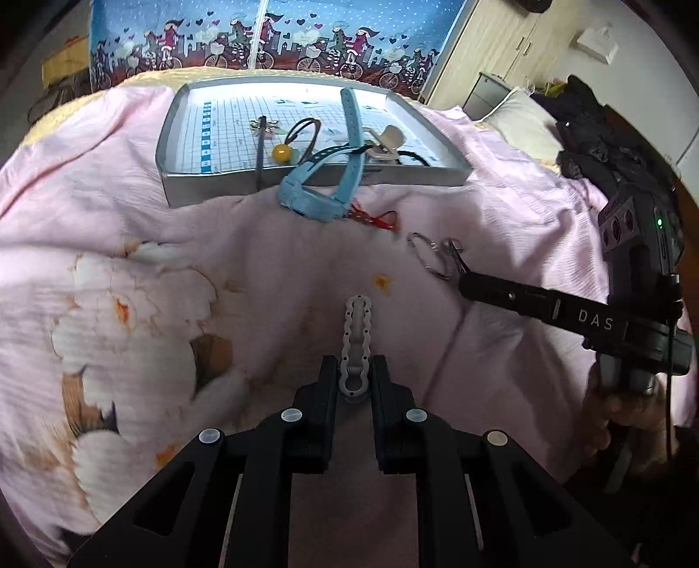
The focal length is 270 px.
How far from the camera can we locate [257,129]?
0.253 metres

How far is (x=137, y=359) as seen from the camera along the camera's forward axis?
83 mm

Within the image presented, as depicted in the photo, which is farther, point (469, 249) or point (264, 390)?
point (469, 249)

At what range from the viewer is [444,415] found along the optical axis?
5.18 inches

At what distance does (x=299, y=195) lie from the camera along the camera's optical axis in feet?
0.573

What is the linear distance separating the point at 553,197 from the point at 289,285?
1.762ft

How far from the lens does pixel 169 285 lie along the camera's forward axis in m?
0.100

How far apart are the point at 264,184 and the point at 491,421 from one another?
23.9 cm

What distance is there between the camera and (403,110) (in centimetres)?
36.7

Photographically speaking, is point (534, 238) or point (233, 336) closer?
point (233, 336)

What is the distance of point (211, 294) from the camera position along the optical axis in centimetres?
11.0

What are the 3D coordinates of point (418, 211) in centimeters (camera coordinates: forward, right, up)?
(22.3, 5.9, 7.3)

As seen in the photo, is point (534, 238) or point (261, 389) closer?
point (261, 389)

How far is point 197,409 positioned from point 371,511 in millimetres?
95

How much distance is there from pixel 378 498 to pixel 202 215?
0.203 m

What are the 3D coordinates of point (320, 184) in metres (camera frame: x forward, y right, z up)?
(0.221, -0.027, 0.097)

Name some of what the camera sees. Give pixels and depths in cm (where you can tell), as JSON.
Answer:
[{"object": "silver tray", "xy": [210, 195], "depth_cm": 17.7}, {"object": "yellow-bead hair tie", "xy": [282, 152]}, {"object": "cream clip", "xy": [389, 140], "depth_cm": 25.5}, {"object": "white beaded hair clip", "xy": [358, 332], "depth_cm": 12.9}, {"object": "blue watch", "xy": [317, 197], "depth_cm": 18.0}, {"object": "black stick", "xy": [261, 149], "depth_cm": 19.0}]

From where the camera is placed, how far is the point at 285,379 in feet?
0.385
